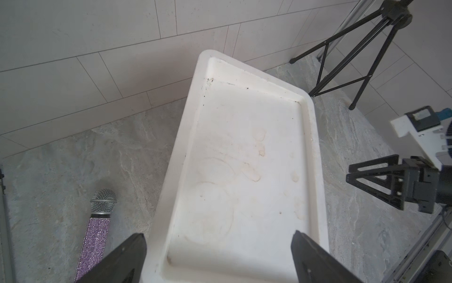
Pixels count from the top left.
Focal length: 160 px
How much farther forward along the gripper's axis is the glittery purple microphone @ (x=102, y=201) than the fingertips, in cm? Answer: 18.9 cm
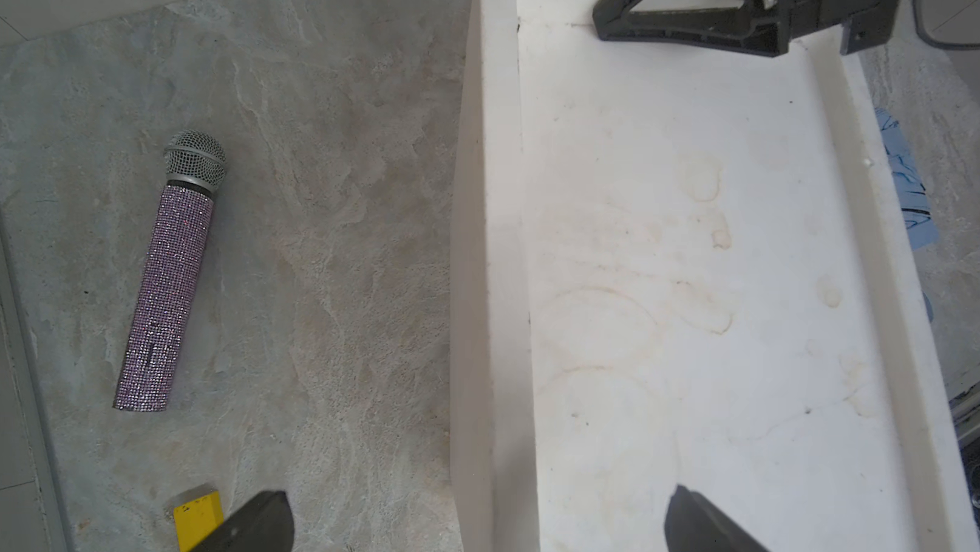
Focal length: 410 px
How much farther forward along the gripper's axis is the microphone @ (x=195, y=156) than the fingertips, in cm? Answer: 30.6 cm
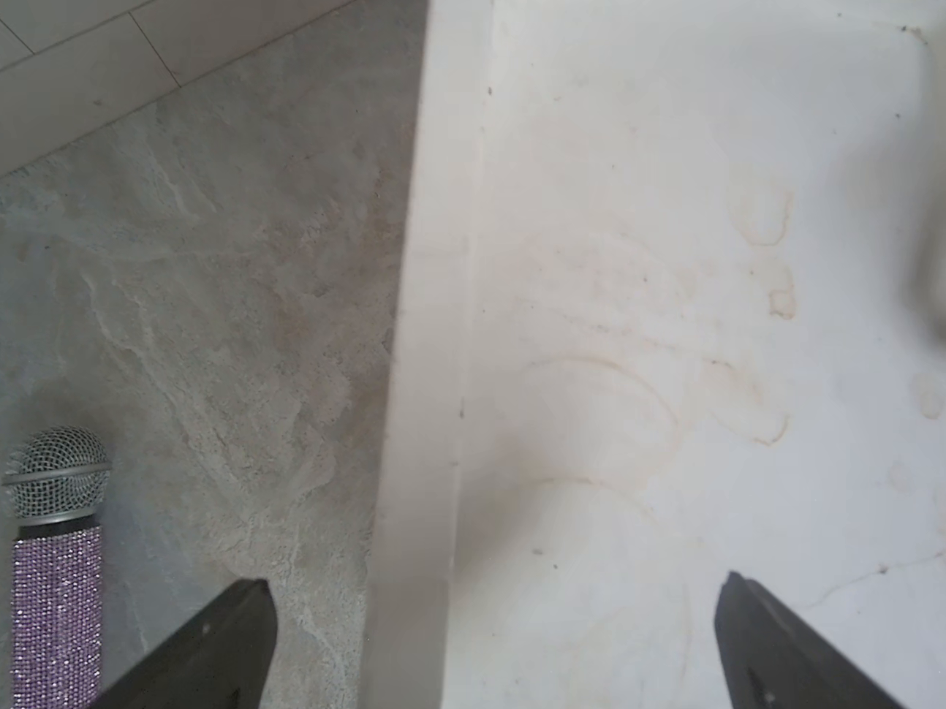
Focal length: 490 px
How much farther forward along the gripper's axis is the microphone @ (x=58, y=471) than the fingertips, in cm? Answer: 14.8 cm
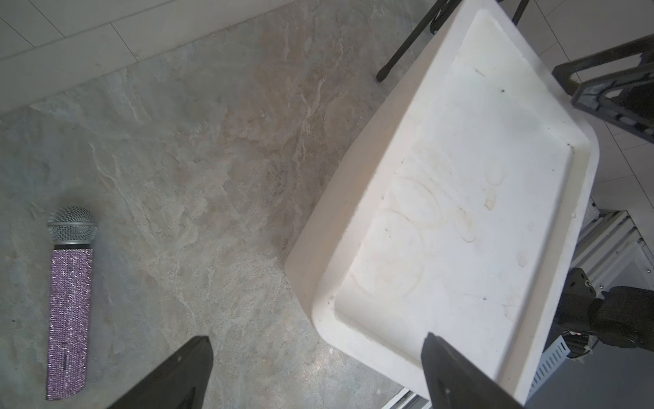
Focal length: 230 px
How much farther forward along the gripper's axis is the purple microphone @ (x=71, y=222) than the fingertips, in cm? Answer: 20.6 cm
